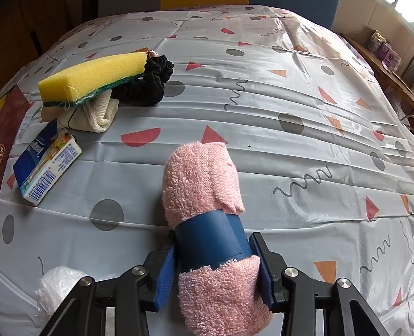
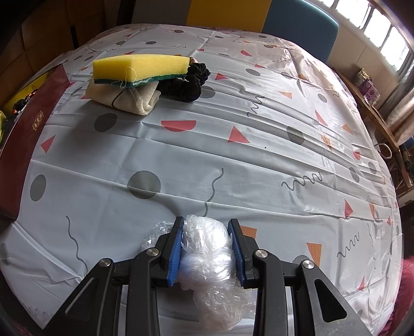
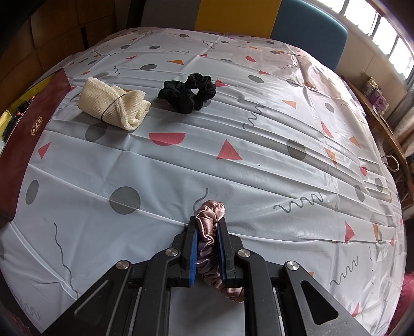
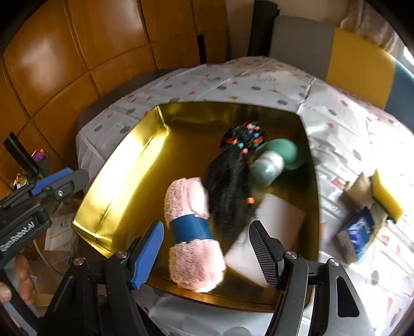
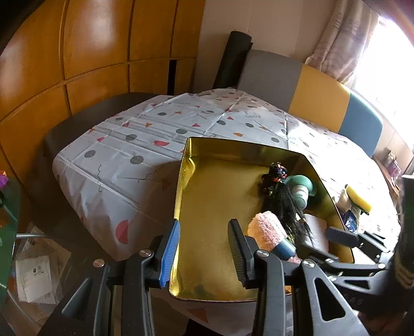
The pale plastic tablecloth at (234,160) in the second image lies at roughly 15.5 centimeters from the camera.
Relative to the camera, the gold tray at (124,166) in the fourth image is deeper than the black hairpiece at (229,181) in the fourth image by 6.4 centimeters.
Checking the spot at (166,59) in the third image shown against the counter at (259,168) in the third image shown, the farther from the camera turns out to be the spot at (166,59) in the third image shown.
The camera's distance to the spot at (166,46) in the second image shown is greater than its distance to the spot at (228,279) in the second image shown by 22.4 centimeters.
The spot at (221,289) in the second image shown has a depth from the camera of 7.1 centimeters.
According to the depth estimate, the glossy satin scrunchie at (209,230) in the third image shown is 10.4 centimeters from the camera.
